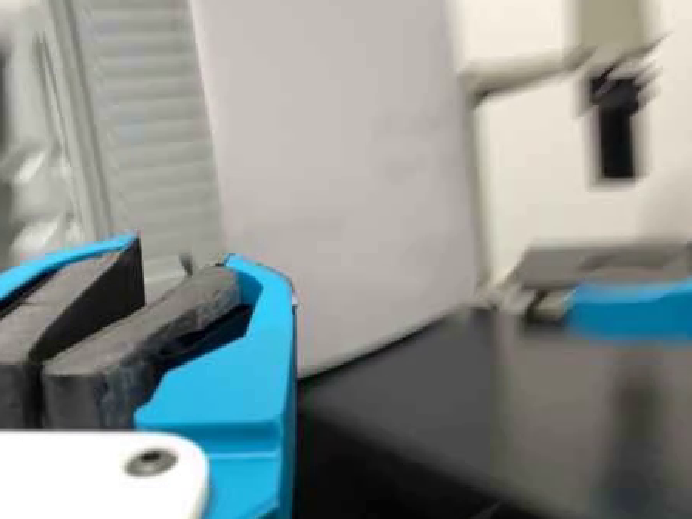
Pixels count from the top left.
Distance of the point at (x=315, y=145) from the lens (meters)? 0.442 m.
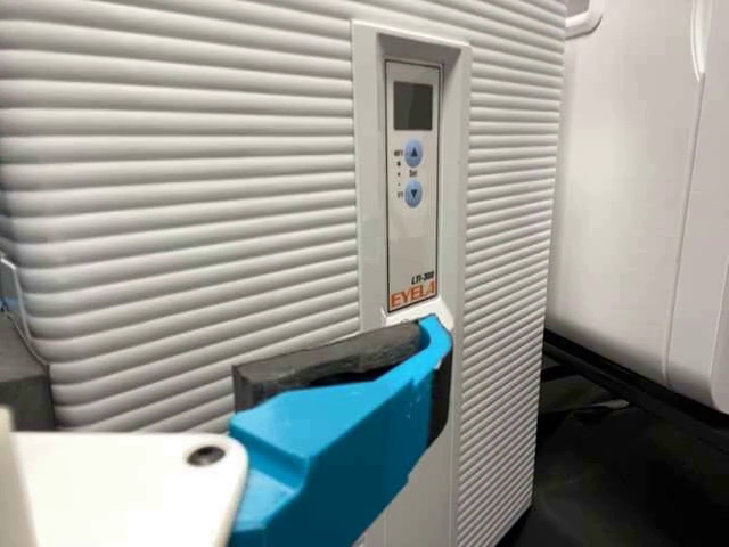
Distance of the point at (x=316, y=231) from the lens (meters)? 0.212 m.
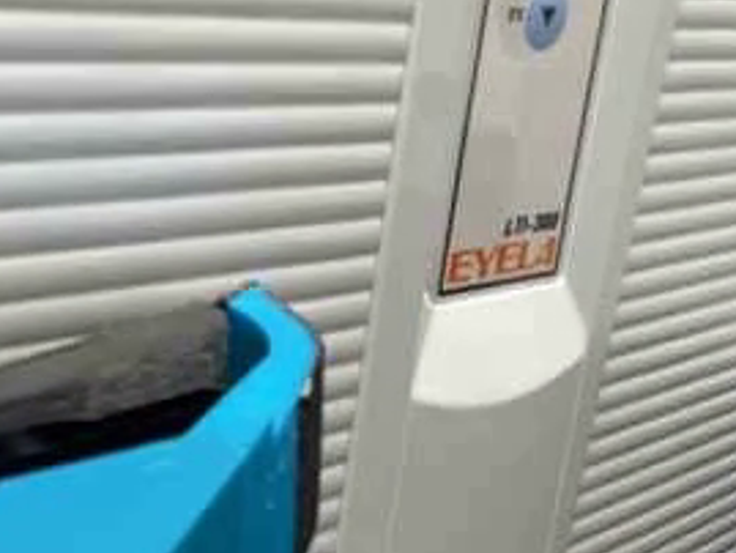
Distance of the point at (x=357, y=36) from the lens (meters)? 0.211 m.
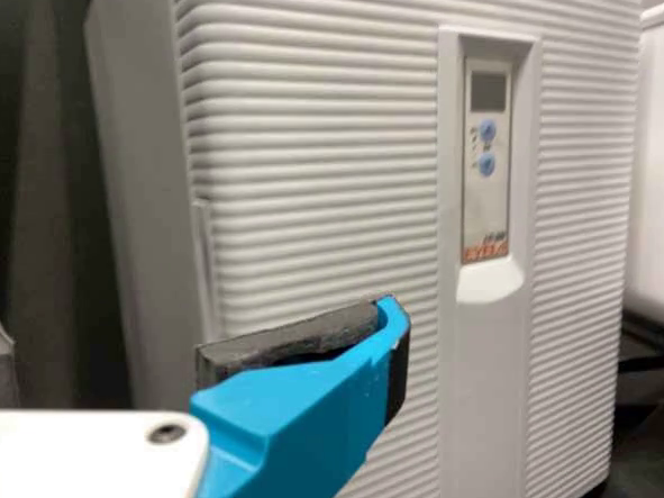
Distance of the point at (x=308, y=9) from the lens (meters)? 0.229 m.
